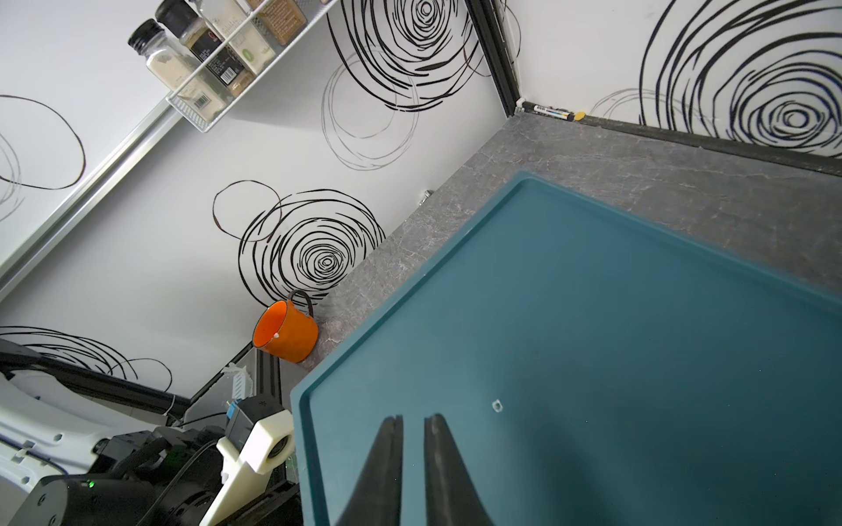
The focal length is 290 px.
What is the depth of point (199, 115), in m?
0.40
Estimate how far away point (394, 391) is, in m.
0.15
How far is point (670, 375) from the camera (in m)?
0.10
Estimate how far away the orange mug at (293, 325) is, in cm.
55.5
